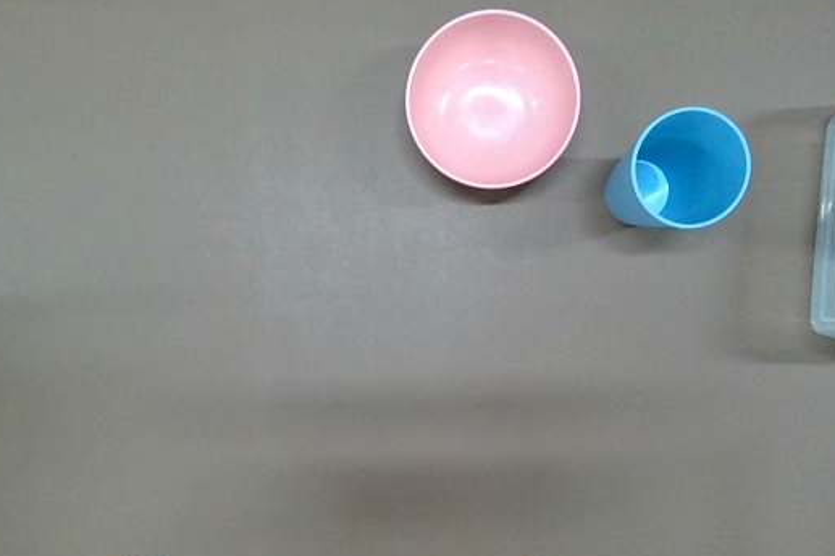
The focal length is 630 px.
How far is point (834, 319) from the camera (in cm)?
51.8
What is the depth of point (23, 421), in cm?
56.8
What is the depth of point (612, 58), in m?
0.533
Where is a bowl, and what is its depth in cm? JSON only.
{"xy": [493, 89], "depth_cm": 52.4}
